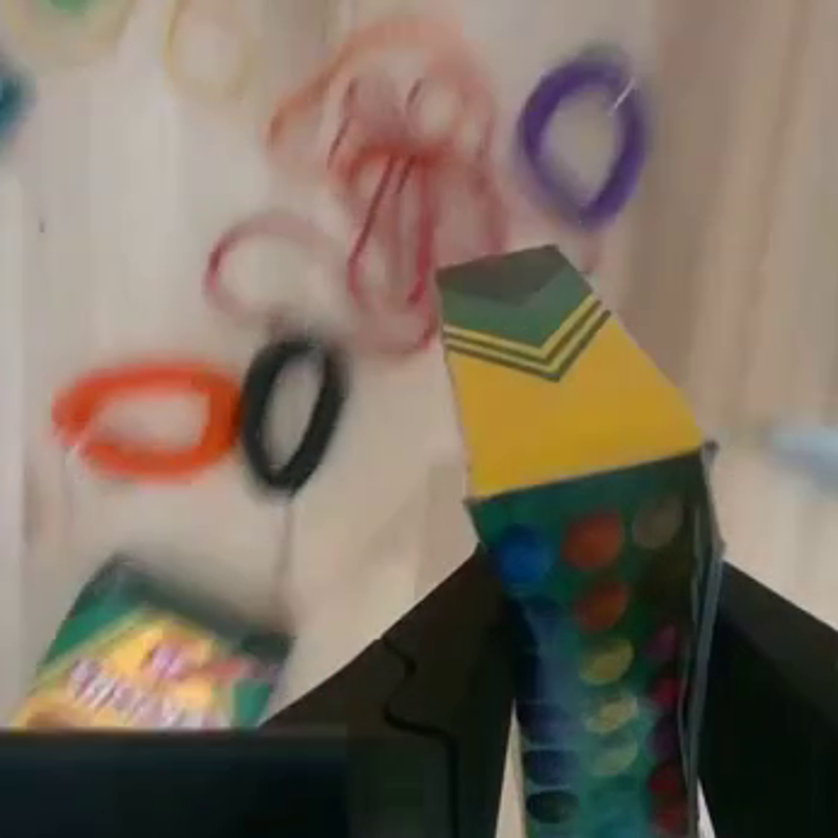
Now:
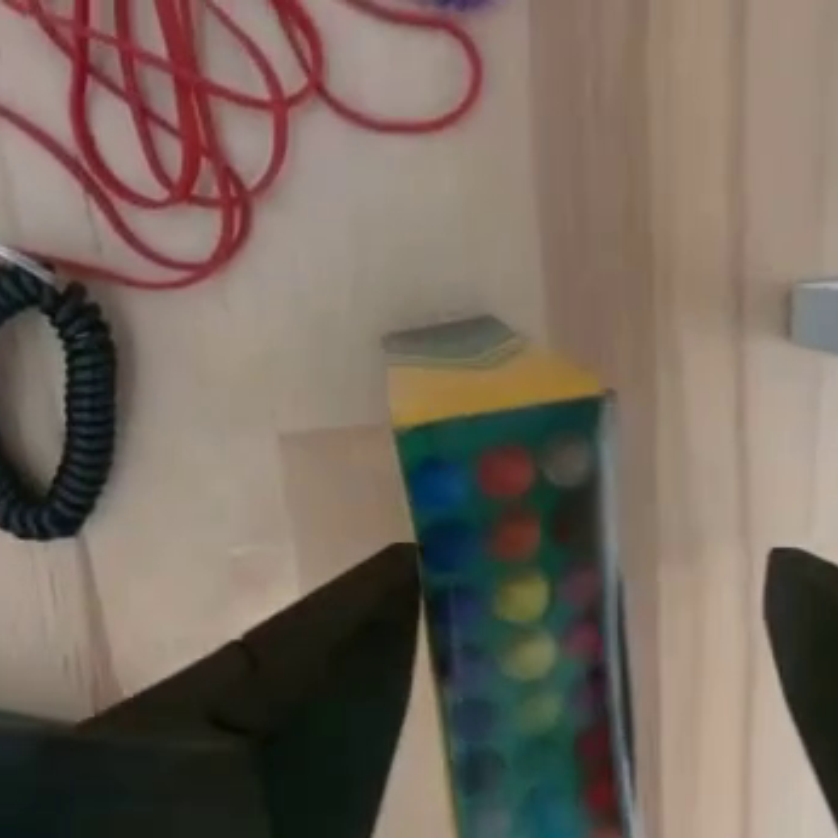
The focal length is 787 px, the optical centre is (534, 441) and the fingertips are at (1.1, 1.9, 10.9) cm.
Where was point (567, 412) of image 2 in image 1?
[662, 470]
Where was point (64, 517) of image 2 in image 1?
[288, 486]
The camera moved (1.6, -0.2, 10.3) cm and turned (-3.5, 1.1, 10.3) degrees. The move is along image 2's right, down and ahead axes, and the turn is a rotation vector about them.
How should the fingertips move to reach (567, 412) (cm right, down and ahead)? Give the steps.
Match in image 1: (662, 470)
Lens distortion: too large to triangulate
Depth ≈ 9.2 cm
Right of the camera = (x - centre x) × depth / focal length = (567 - 534) × 9.2 / 787 = 0.4 cm
Down from the camera = (y - centre y) × depth / focal length = (412 - 441) × 9.2 / 787 = -0.3 cm
Offset = (right, down, depth) - fingertips = (0.4, -0.3, 9.2) - (1.1, 1.9, 10.9) = (-0.7, -2.2, -1.7) cm
Is that point where the fingertips would close? no
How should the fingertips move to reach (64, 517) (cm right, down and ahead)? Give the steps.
Match in image 1: (288, 486)
Lens distortion: small
With the camera's turn undone = (288, 486) rotated by (3.5, -1.1, -10.3) degrees = (280, 483)
Parallax in x = 280 - 64 = 216 px
Pixels from centre = 280 - 534 = -254 px
Depth = (focal length × move right - pixels from centre × move ahead) / parallax = (787 × 1.6 - (-254) × 10.3) / 216 = (1259.2 - (-2616.2)) / 216 = 3875.4 / 216 = 17.9 cm
Right of the camera = (x - centre x) × depth / focal length = (64 - 534) × 17.9 / 787 = -10.7 cm
Down from the camera = (y - centre y) × depth / focal length = (517 - 441) × 17.9 / 787 = 1.7 cm
Offset = (right, down, depth) - fingertips = (-10.7, 1.7, 17.9) - (1.1, 1.9, 10.9) = (-11.8, -0.2, 7.0) cm
Is that point where the fingertips would close? no
